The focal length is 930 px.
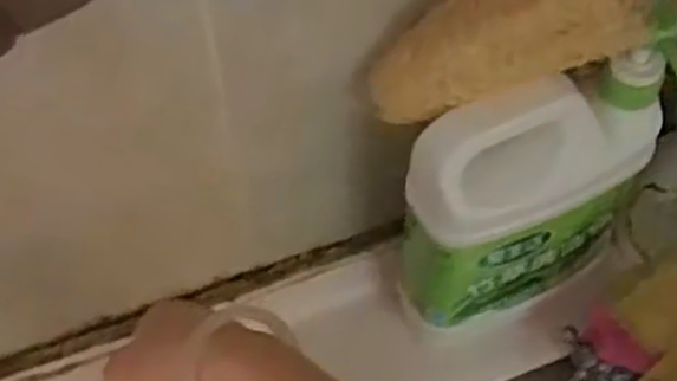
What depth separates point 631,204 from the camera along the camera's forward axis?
2.043 feet

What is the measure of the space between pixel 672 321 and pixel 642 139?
102 millimetres

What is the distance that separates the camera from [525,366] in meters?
0.627

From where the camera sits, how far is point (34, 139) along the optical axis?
449mm

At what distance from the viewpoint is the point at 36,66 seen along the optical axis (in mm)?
416

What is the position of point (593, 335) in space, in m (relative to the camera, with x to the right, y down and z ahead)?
(0.170, 0.096, 0.604)

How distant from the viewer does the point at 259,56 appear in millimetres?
466

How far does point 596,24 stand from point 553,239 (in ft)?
0.530

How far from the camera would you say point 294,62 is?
0.477 m

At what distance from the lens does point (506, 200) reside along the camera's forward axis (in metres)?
0.492

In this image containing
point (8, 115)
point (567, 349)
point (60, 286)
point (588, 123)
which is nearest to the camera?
point (8, 115)

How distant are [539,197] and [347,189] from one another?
136mm

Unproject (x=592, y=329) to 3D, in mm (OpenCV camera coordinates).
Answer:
(169, 92, 607)

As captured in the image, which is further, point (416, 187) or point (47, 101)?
point (416, 187)

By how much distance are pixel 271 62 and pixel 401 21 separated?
68mm

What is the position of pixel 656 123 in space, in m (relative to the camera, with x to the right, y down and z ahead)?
(0.176, -0.037, 0.508)

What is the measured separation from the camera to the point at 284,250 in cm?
61.3

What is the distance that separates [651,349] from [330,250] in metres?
0.221

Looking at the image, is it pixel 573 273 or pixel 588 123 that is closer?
pixel 588 123

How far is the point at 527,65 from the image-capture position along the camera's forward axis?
0.437 m

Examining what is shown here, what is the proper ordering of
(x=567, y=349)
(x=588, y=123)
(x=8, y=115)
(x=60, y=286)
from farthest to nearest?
(x=567, y=349) > (x=60, y=286) > (x=588, y=123) > (x=8, y=115)

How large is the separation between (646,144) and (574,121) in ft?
0.195

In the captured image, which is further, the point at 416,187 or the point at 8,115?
the point at 416,187
